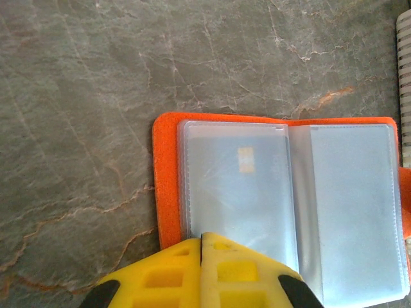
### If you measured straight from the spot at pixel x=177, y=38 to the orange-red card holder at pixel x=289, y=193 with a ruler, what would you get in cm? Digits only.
8.5

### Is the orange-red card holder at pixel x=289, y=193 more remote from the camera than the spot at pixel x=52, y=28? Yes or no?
Yes

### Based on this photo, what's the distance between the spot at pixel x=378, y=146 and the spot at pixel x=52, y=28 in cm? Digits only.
15.8

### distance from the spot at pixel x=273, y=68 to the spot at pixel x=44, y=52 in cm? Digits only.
10.8

